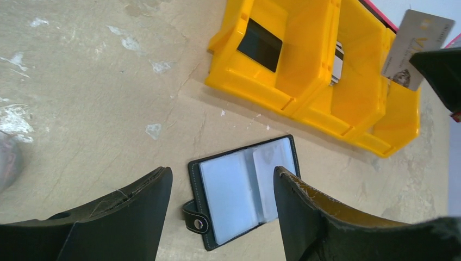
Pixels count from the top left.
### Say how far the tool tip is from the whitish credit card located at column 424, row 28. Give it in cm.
28.5

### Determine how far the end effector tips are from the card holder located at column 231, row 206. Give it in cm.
14.0

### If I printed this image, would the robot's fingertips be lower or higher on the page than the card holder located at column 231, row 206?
higher

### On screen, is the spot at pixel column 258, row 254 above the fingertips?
no

